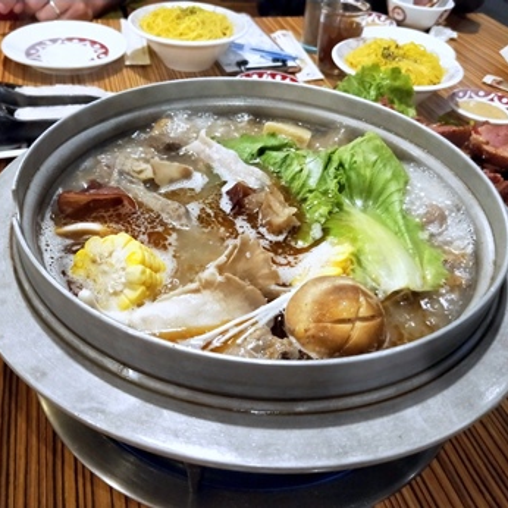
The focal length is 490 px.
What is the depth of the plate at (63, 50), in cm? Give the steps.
Endpoints: (0, 47), (126, 47)
True size ≈ 17.6 cm
Size in pixels = 126 − 0 = 126 px
Distance = focal length × true size ÷ size in pixels = 490 × 17.6 ÷ 126 = 68.4 cm
